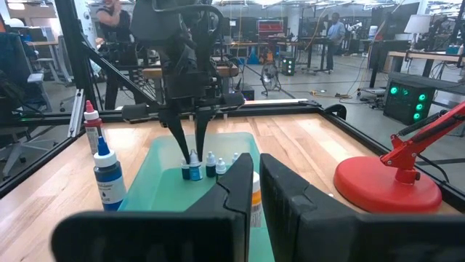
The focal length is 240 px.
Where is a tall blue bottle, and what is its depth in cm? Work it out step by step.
Position in the image: (107, 170)
Endpoints: (95, 176), (121, 170)
Size in pixels = sqrt((121 - 95)**2 + (176 - 170)**2) = 27 px
Real size ~ 3.1 cm
Depth = focal length * real size / size in pixels = 240 * 3.1 / 27 = 27.6 cm
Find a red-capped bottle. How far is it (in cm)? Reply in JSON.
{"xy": [92, 123], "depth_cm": 37.7}
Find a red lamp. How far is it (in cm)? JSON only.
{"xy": [380, 183], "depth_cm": 37.1}
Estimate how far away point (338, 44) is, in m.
4.305
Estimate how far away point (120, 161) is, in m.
0.500
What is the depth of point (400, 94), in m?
3.313
